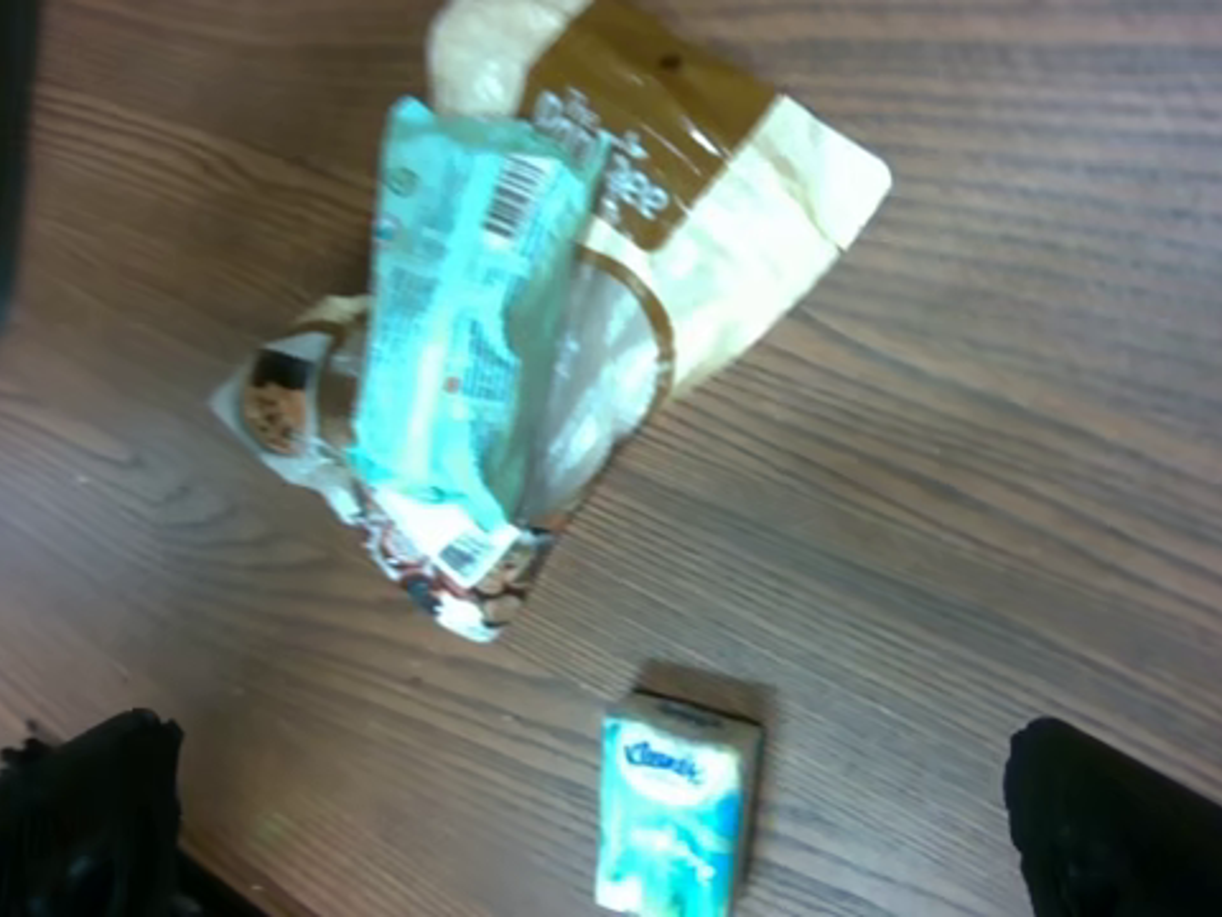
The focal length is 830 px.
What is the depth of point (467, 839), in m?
0.357
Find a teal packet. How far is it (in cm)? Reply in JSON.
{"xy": [487, 189], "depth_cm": 24.9}
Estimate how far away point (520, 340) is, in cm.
25.2
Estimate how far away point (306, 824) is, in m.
0.399
